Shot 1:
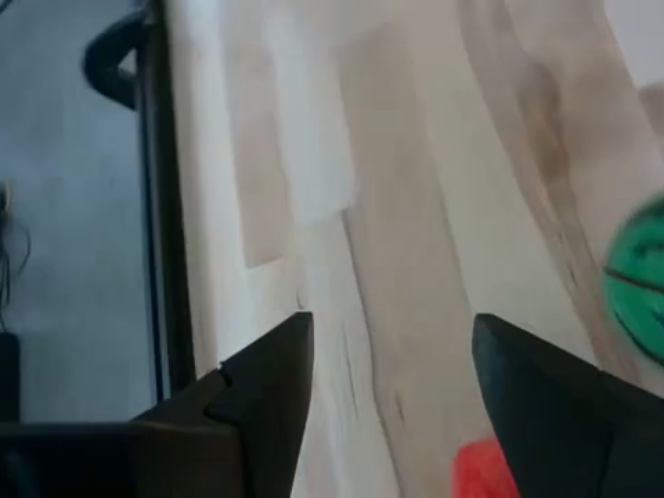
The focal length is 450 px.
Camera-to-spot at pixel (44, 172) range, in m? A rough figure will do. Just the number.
2.4

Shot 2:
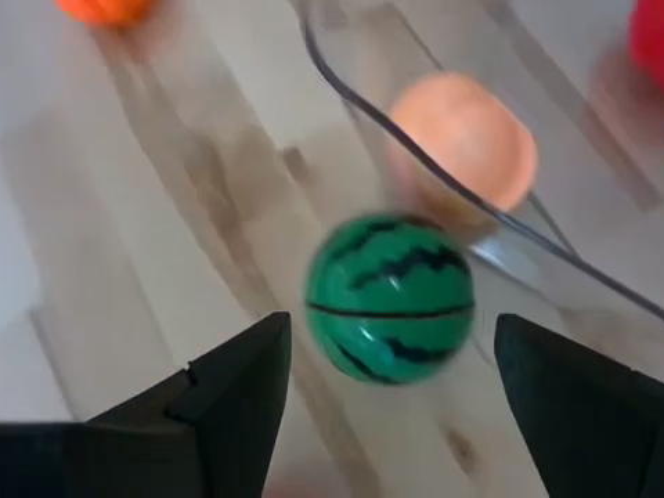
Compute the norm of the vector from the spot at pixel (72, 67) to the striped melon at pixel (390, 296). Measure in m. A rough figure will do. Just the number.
0.2

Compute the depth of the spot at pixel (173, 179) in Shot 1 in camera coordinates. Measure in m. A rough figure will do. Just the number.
0.3

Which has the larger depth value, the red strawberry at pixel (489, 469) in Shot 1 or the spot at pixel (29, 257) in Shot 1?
spot at pixel (29, 257) in Shot 1

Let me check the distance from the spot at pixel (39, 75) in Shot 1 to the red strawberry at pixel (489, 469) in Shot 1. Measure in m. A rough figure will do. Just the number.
3.1

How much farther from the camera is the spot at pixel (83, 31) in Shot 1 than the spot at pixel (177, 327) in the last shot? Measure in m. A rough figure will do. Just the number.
2.2

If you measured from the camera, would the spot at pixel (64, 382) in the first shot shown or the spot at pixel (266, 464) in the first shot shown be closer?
spot at pixel (266, 464) in the first shot shown

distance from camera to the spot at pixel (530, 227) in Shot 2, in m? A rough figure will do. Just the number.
0.2

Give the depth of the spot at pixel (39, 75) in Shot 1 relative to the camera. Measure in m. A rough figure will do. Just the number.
2.6

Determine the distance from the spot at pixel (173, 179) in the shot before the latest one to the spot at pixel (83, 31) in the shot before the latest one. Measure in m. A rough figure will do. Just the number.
2.6

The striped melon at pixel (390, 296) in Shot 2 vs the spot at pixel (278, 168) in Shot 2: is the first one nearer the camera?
yes

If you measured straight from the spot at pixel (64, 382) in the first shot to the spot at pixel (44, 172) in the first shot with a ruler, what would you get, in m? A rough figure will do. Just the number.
1.1

